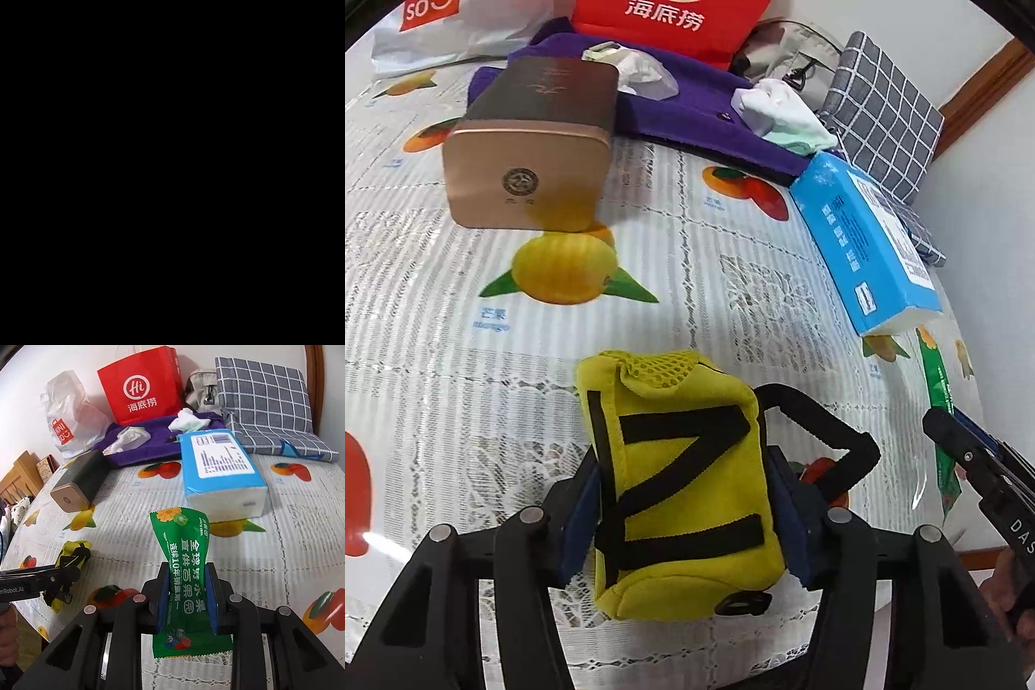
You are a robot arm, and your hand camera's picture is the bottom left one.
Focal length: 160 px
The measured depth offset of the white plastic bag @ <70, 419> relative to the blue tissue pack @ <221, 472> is twenty-one centimetres.
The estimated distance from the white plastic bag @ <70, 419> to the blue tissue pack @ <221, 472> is fifty-one centimetres.
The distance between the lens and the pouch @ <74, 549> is eighteen centimetres.
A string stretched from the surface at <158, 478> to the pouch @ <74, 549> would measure eighteen centimetres.
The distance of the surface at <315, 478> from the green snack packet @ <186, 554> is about twenty-eight centimetres.
